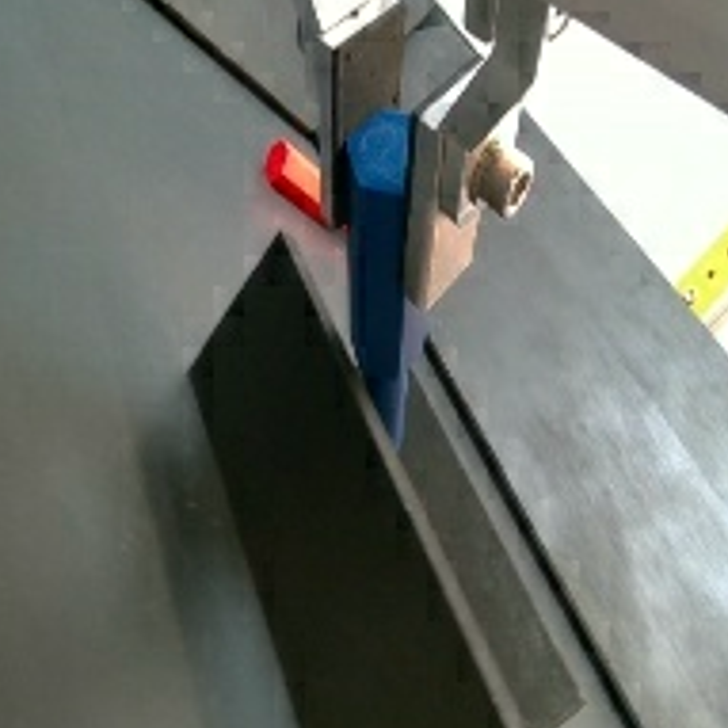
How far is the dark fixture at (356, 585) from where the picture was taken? about 14.5 centimetres
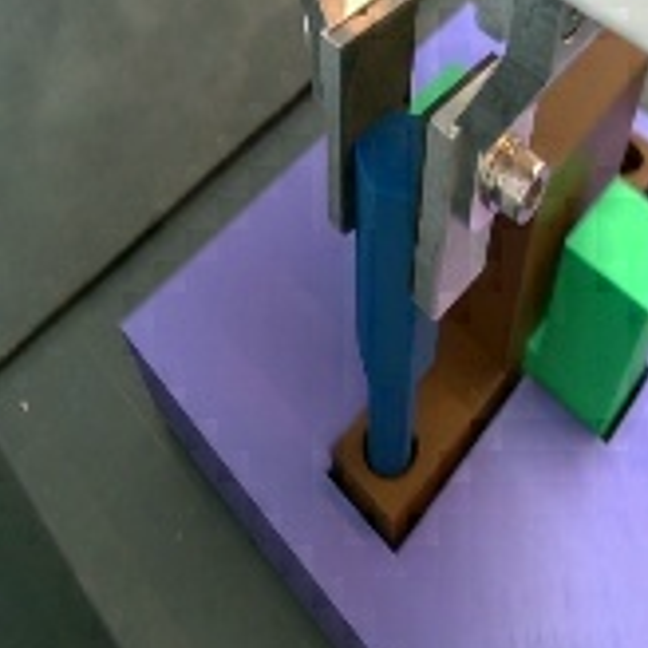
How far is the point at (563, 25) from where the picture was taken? about 9.4 centimetres
